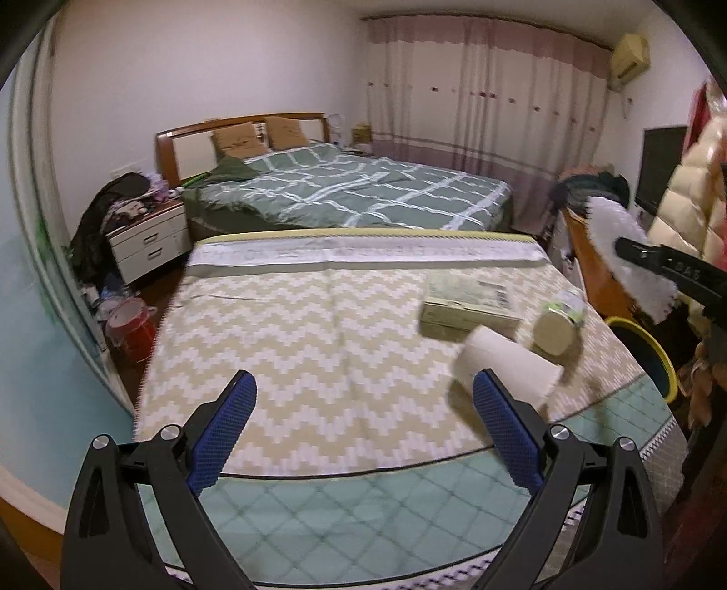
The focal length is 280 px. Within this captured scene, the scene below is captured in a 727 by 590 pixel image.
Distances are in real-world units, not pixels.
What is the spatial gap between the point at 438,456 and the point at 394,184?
5.310ft

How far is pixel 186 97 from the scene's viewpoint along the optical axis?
145.8cm

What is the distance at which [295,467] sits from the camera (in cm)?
17.4

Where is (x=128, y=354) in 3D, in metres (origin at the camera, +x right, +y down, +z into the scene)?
(-1.147, 0.273, 1.006)

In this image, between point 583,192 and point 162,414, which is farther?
point 583,192

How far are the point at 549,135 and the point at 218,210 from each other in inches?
121.85

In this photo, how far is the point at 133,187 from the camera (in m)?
1.266

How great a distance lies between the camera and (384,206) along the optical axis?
1.181 m

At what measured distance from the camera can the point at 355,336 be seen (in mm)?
291

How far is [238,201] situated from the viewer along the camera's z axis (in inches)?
50.70

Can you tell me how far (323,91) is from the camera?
254.8 cm

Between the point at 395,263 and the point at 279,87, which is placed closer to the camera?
the point at 395,263

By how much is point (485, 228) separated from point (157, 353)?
121.7 centimetres

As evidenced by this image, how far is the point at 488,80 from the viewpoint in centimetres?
207.7

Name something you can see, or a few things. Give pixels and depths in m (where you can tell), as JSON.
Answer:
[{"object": "green-labelled bottle", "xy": [559, 321], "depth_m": 0.246}, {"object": "pale carton box", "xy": [468, 308], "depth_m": 0.289}, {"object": "green checked cover", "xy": [355, 191], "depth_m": 1.368}, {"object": "white nightstand", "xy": [149, 240], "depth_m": 1.420}, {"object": "cream coat", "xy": [690, 217]}, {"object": "zigzag-patterned table cloth", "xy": [294, 344], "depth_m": 0.276}]

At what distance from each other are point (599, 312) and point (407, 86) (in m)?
3.258

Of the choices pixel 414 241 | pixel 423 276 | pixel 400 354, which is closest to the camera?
pixel 400 354

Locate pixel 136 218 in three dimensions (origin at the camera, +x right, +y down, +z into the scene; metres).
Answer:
(-1.436, -0.519, 1.303)
